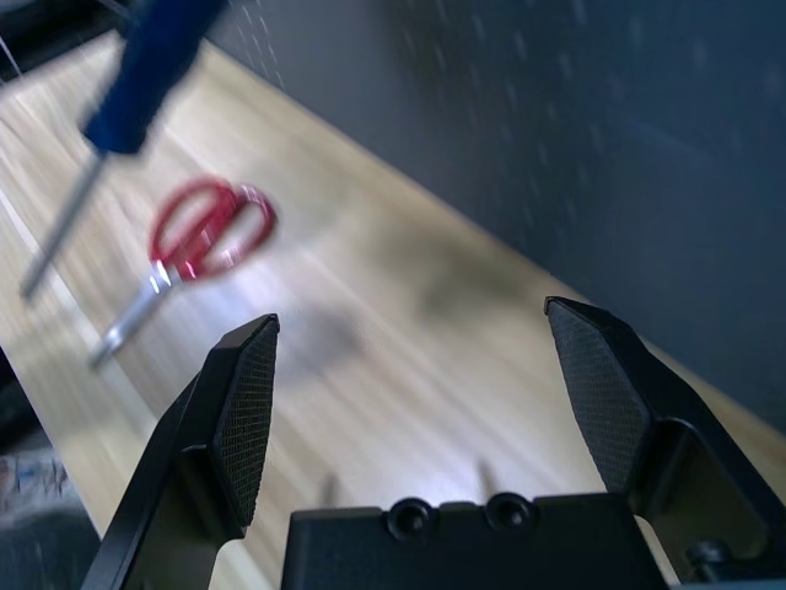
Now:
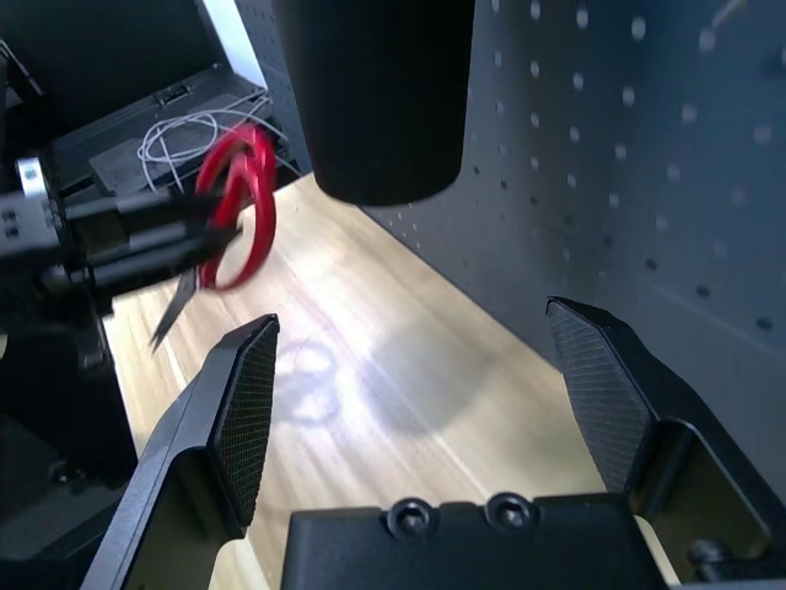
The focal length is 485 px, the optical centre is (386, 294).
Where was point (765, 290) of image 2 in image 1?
[568, 26]
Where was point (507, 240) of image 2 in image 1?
[357, 40]
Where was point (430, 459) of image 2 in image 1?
[297, 272]
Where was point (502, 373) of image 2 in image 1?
[366, 191]
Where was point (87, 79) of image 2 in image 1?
out of view
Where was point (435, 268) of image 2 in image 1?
[299, 101]
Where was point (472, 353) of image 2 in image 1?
[337, 177]
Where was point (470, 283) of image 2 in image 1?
[333, 108]
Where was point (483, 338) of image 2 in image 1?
[347, 162]
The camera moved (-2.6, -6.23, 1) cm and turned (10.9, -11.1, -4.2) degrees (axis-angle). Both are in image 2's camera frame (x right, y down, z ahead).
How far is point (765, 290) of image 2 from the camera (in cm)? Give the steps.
In image 1: (568, 26)
Lens distortion: small
Without the rotation = (568, 26) rotated by (-10.9, 11.1, 4.2) degrees = (681, 134)
Parallax in y = 134 - 290 = -156 px
Pixels from centre = 134 - 294 = -160 px
Depth = (focal length · move down - pixels from centre · move ahead) / parallax = (485 · (-6.23) - (-160) · 1) / (-156) = (-3021.55 - (-160)) / (-156) = -2861.55 / (-156) = 18.3 cm
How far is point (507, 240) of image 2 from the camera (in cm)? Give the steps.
In image 1: (357, 40)
Lens distortion: small
Without the rotation = (357, 40) rotated by (-10.9, 11.1, 4.2) degrees = (465, 148)
Parallax in y = 148 - 240 = -92 px
Pixels from centre = 148 - 294 = -146 px
Depth = (focal length · move down - pixels from centre · move ahead) / parallax = (485 · (-6.23) - (-146) · 1) / (-92) = (-3021.55 - (-146)) / (-92) = -2875.55 / (-92) = 31.3 cm
